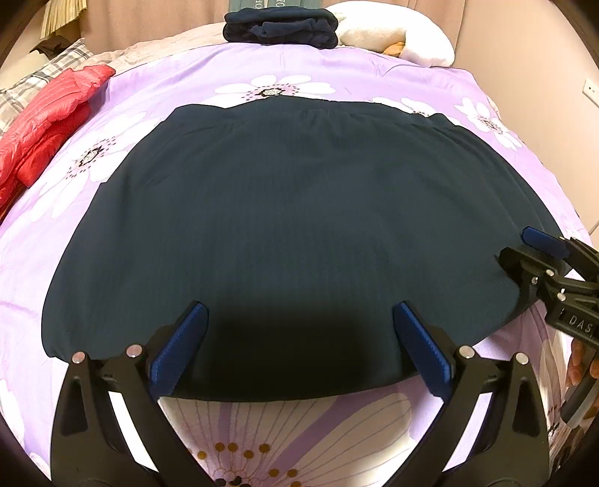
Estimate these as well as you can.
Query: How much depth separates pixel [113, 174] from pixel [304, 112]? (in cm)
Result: 6.6 cm
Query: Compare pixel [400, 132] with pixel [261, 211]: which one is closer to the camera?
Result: pixel [261, 211]
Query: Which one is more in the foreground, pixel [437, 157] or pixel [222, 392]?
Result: pixel [222, 392]
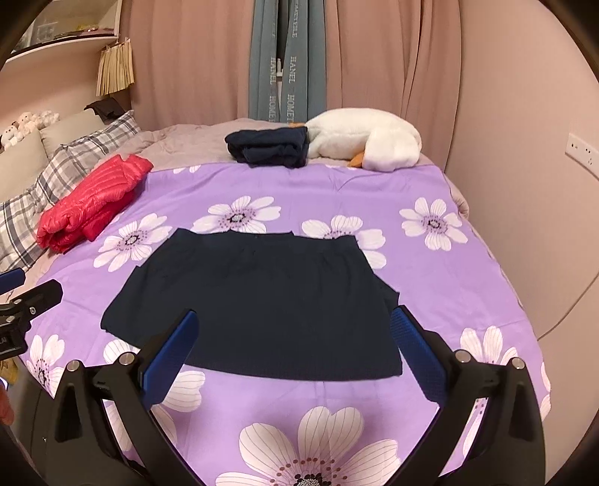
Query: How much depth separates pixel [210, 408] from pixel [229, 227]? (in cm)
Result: 35.6 cm
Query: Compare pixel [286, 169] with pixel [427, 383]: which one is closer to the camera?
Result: pixel [427, 383]
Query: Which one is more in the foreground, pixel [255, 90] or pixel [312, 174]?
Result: pixel [312, 174]
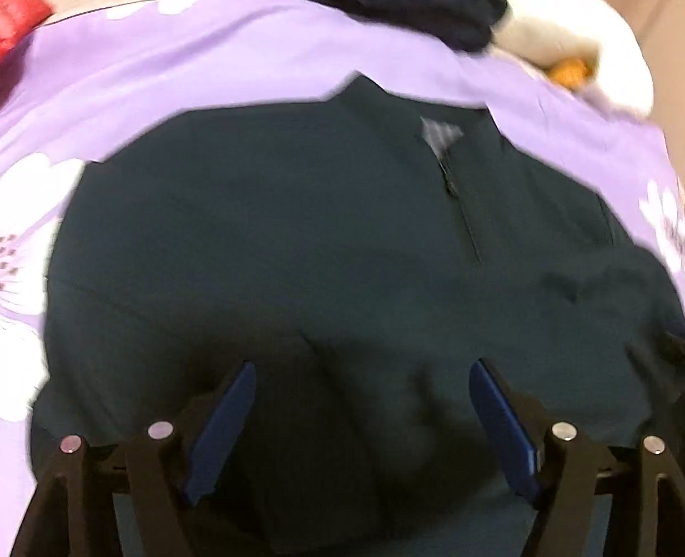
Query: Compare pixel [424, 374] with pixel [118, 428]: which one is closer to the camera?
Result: pixel [118, 428]
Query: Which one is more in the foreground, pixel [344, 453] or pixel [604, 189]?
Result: pixel [344, 453]
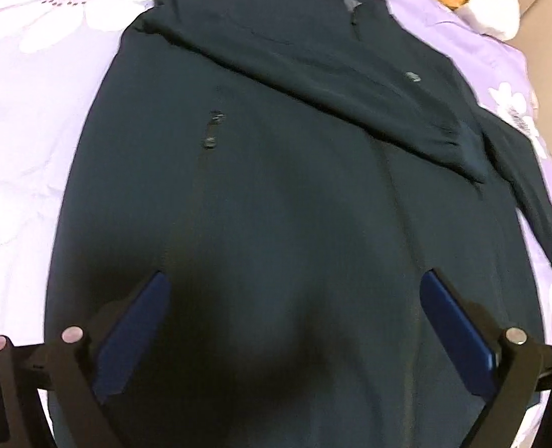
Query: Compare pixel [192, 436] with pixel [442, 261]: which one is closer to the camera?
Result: pixel [192, 436]
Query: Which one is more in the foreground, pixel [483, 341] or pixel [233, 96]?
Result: pixel [483, 341]
